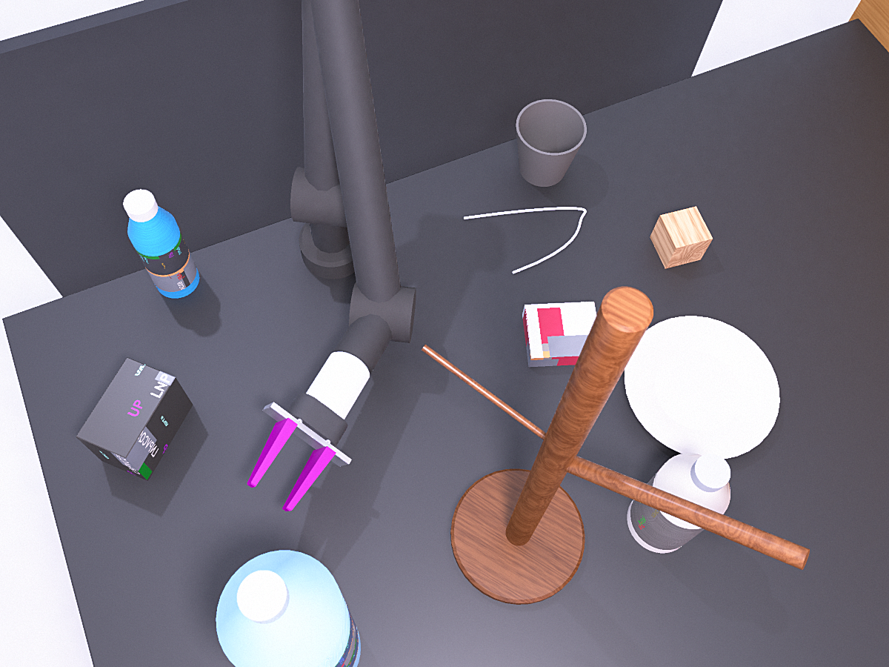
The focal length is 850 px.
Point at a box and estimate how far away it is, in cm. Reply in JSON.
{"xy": [135, 419], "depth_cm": 81.5}
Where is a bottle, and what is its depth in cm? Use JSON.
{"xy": [685, 484], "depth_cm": 73.1}
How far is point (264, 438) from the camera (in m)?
0.891
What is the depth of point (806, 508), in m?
0.877
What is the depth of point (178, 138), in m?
1.195
